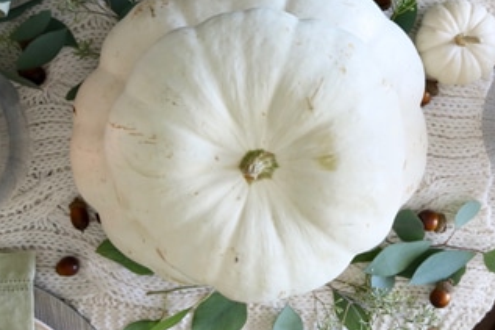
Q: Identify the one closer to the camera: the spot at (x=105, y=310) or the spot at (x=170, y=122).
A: the spot at (x=170, y=122)
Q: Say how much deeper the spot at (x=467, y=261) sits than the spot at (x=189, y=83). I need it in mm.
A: 236 millimeters
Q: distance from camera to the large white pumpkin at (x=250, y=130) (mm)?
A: 859 millimeters
